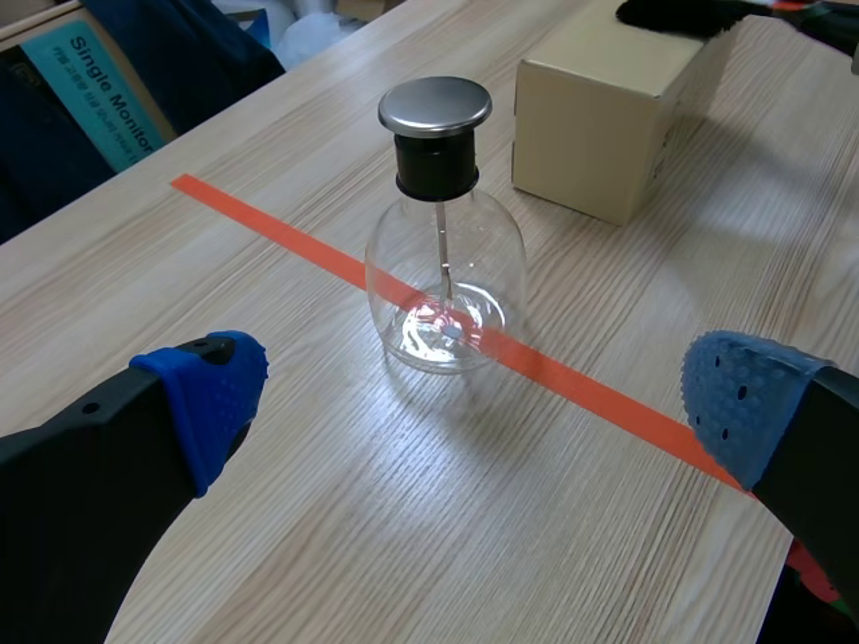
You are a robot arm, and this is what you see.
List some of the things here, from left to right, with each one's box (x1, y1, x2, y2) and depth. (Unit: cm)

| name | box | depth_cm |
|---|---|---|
| beige cardboard box | [0, 1, 176, 172] | 53.2 |
| dark blue bag | [0, 0, 283, 243] | 56.3 |
| red tape strip | [172, 174, 741, 490] | 28.7 |
| clear plastic bag | [275, 13, 361, 71] | 213.0 |
| clear glass pump bottle | [365, 76, 526, 373] | 26.7 |
| beige cardboard box | [513, 0, 736, 225] | 33.1 |

